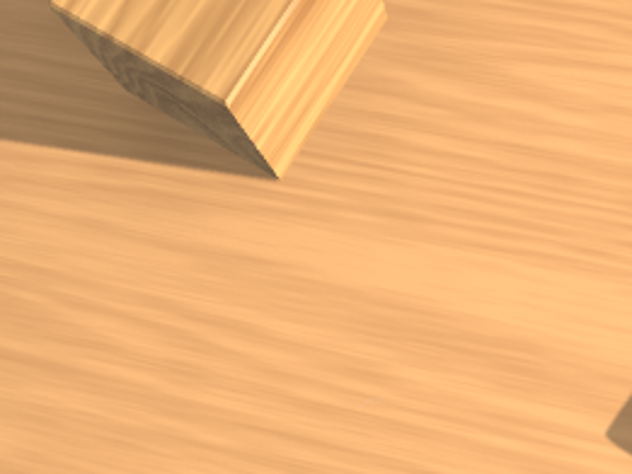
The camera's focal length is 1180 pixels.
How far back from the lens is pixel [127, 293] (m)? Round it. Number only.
0.29

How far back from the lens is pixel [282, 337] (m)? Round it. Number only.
0.28

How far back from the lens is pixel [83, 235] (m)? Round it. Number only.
0.30

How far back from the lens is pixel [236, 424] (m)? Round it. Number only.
0.28

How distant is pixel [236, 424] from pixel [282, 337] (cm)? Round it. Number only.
2

